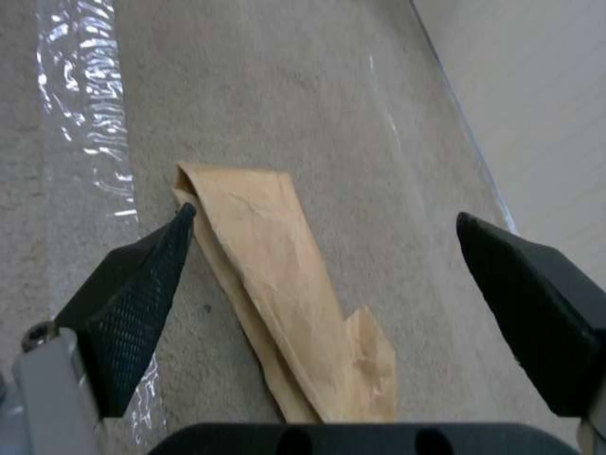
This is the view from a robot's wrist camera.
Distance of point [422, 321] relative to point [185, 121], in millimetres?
Around 257 mm, point to point.

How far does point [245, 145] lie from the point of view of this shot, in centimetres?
It's 24.7 cm away.

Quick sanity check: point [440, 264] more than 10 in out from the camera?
yes

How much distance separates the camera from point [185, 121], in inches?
Maybe 8.7 in.

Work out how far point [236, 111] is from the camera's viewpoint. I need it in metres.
The camera is 0.254 m from point [236, 111].

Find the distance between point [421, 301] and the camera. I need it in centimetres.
Somewhere near 32.2 cm.

